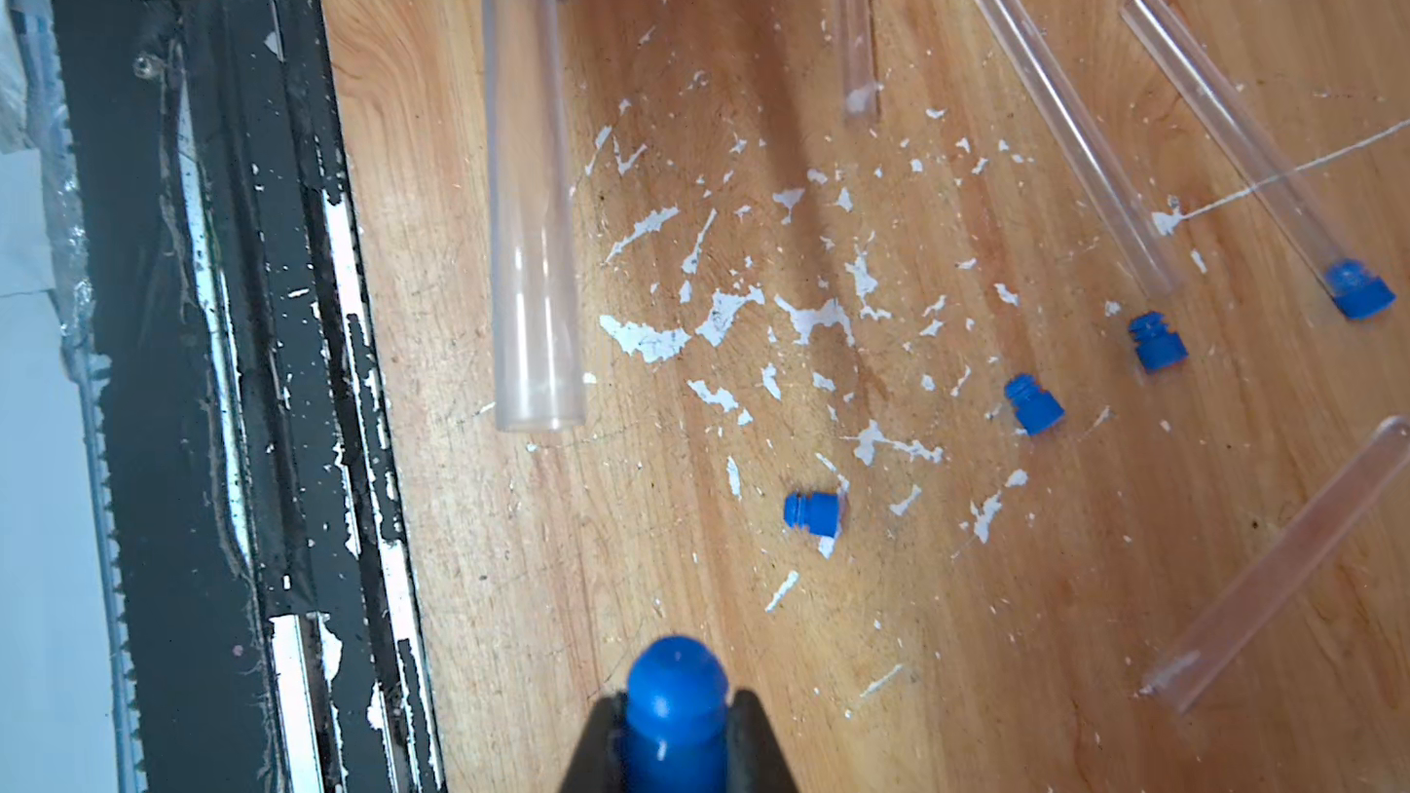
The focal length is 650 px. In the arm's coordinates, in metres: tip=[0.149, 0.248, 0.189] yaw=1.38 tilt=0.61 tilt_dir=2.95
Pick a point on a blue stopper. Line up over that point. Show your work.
Blue stopper: pixel (675, 749)
Going straight down, the gripper lands at: (681, 729)
Gap right in the picture ≈ -0.002 m
Gap up in the picture ≈ 0.003 m
Picture right, in the arm's axes = (cos(yaw), sin(yaw)) = (cos(1.38), sin(1.38)) = (0.190, 0.982)
Picture up, in the arm's axes = (-sin(yaw), cos(yaw)) = (-0.982, 0.190)
Move = gap right × picture right + gap up × picture up = -0.002 × (0.190, 0.982) + 0.003 × (-0.982, 0.190) = (-0.003, -0.001) m
Target = tip + move = (0.149, 0.248) + (-0.003, -0.001) = (0.146, 0.247) m
Distance to move = √((-0.003)² + (-0.001)²) = 0.003 m
Lined up before moving (within 0.02 m)? 0.003 < 0.02, so yes
